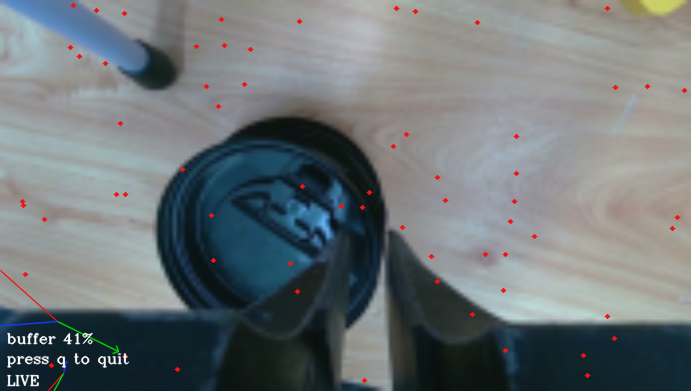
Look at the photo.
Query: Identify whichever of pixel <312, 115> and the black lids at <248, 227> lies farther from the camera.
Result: pixel <312, 115>
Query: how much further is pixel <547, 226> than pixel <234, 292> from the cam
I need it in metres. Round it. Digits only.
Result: 0.04
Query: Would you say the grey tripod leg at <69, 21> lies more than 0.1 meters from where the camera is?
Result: yes
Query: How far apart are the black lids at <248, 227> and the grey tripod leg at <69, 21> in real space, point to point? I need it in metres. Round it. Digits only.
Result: 0.09
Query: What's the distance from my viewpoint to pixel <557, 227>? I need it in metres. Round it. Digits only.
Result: 0.22
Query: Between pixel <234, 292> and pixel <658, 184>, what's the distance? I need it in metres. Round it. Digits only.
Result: 0.23
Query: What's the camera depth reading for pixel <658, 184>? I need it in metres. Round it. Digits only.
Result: 0.21
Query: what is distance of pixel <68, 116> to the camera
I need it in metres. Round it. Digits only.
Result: 0.22
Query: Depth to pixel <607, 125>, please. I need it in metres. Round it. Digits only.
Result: 0.20
